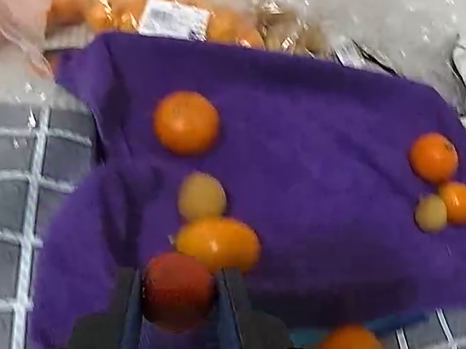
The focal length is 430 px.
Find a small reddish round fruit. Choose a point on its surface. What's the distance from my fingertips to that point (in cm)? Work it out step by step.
Where the fingertips would meet: pixel (174, 281), depth ≈ 13.1 cm
Small reddish round fruit: pixel (177, 290), depth ≈ 11.2 cm
Forward = object depth − fingertip depth = 11.2 − 13.1 = -1.9 cm
Right of the fingertips ≈ 0.1 cm
Down from the fingertips ≈ -0.3 cm
Total distance = √(forward² + right² + down²) = √((-1.9)² + 0.1² + (-0.3)²) = 1.9 cm
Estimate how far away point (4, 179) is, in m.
0.23
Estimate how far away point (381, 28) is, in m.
0.43
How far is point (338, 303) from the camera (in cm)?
19.7
